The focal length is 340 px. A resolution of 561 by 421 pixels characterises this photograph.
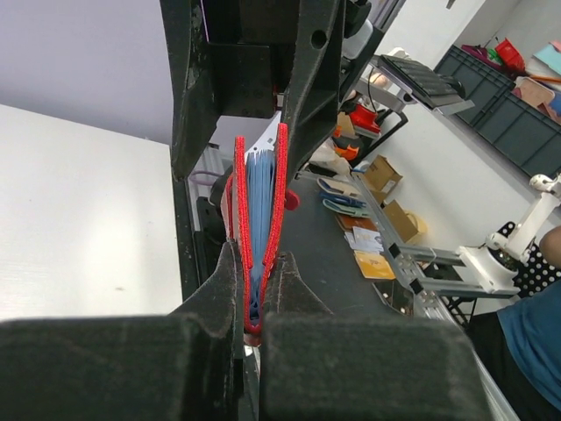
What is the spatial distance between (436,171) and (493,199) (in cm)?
48.3

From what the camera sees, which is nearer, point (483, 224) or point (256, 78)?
point (256, 78)

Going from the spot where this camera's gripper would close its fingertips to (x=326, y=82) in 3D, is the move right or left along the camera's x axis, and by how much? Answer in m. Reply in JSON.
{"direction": "right", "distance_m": 0.033}

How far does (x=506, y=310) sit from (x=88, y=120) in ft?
3.838

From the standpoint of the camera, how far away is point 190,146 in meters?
0.196

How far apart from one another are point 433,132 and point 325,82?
274.1 centimetres

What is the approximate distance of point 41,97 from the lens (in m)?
0.656

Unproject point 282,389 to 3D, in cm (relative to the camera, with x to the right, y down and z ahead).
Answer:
(0.0, 1.5, 2.9)

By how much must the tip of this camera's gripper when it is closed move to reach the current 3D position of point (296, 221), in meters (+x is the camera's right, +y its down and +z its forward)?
(0.038, -0.004, 0.635)

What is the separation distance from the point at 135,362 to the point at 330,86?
0.684 ft

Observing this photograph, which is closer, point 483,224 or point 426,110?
point 483,224

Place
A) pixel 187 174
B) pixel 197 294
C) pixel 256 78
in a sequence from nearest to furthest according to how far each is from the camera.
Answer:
1. pixel 197 294
2. pixel 187 174
3. pixel 256 78

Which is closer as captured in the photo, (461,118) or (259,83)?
(259,83)

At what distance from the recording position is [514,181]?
2114 mm

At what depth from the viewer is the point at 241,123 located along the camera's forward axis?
0.825 metres

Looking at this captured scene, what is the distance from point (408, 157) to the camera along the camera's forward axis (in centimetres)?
281.4

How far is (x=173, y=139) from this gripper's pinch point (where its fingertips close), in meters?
0.091

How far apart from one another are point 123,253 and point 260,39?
1.365ft

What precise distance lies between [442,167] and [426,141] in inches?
10.71

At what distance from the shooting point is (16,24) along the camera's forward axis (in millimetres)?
570

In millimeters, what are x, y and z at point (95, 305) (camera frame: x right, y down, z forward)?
(-243, 117, 440)

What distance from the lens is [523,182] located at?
6.808 ft

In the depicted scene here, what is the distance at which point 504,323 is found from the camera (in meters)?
0.938

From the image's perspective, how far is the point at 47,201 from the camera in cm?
51.8

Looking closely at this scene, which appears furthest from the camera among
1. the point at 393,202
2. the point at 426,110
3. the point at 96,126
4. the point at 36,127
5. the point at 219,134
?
the point at 426,110

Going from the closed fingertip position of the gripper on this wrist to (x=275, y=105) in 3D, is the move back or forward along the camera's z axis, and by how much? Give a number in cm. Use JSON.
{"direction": "forward", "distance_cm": 9.1}

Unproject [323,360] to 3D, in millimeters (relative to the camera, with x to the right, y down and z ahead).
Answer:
(4, 13, 31)
